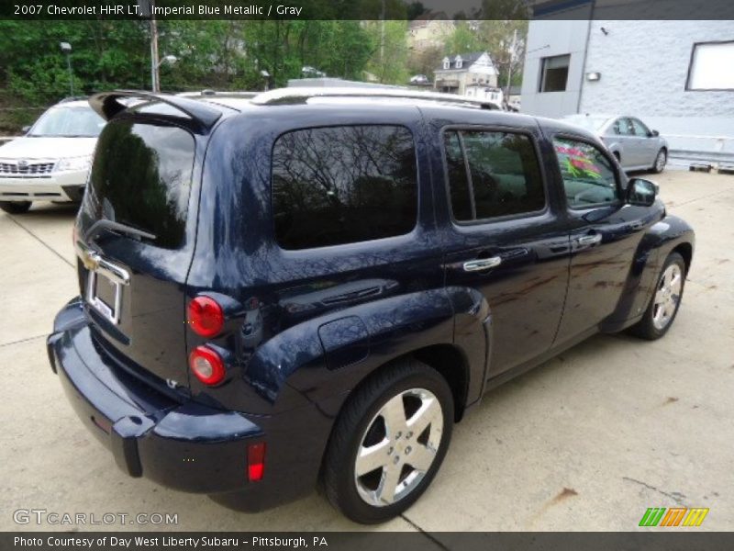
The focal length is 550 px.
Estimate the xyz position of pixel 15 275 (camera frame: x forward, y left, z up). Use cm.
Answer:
(554, 352, 0)

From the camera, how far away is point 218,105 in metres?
2.10

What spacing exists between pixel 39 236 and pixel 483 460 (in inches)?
259

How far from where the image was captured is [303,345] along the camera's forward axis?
6.27 feet

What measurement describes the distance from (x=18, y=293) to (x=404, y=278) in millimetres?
4356

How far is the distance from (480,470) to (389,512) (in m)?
0.60

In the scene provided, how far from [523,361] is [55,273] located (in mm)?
4809

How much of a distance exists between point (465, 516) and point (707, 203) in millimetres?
10176

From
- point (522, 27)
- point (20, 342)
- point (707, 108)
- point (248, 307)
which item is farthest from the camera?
point (522, 27)

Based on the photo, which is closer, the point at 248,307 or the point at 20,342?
the point at 248,307

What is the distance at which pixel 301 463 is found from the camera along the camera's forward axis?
6.70 ft

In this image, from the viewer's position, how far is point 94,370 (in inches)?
91.4

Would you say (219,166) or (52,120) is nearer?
(219,166)

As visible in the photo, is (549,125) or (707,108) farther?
(707,108)

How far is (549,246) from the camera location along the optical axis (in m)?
2.95

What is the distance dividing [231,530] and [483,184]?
76.0 inches

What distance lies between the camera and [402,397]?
2.32 metres

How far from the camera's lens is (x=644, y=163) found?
44.9 ft

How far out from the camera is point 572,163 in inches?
132

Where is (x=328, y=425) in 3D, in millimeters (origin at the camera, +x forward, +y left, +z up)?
(2055, 145, -557)

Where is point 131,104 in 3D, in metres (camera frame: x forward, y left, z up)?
(2.52, 1.07, 0.78)

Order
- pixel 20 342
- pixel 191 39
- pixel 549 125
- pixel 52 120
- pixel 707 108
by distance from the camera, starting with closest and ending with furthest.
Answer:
1. pixel 549 125
2. pixel 20 342
3. pixel 52 120
4. pixel 707 108
5. pixel 191 39

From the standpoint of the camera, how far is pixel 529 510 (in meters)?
2.53
